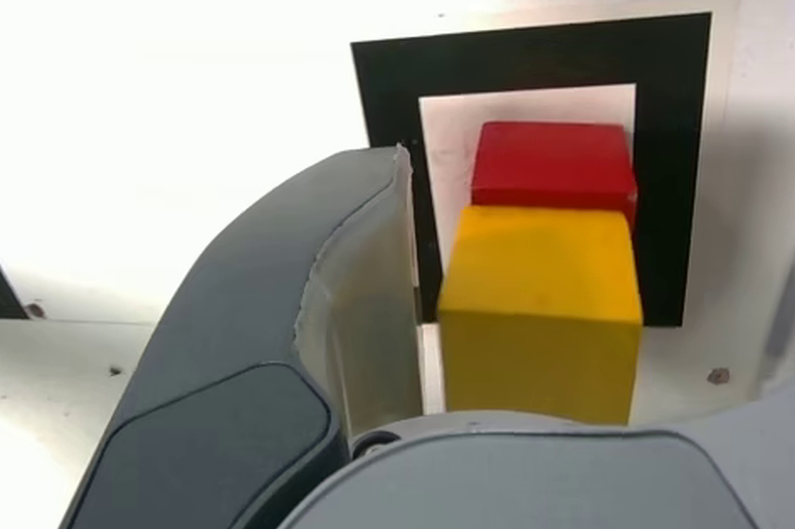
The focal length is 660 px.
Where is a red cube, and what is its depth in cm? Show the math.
Location: (531, 163)
Edges: (477, 154), (634, 177)
Span in the image = sqrt((634 - 477)^2 + (177 - 154)^2) = 159 px
Real span: about 4.1 cm
Distance = focal length * real span / span in the image = 660 * 4.1 / 159 = 17.0 cm
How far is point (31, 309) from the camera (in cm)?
28.4
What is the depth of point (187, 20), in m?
0.20
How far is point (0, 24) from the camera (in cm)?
21.1
